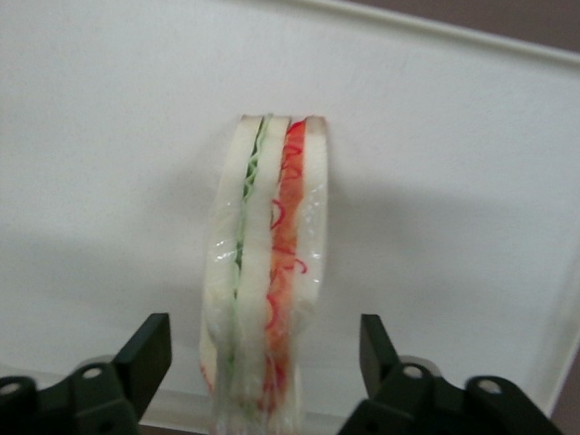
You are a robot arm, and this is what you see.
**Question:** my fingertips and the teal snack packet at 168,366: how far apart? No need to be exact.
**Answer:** There isn't a teal snack packet in this view.

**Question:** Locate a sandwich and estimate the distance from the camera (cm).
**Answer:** 264,266, 15 cm

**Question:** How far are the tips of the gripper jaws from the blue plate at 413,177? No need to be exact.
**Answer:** I can't spot any blue plate.

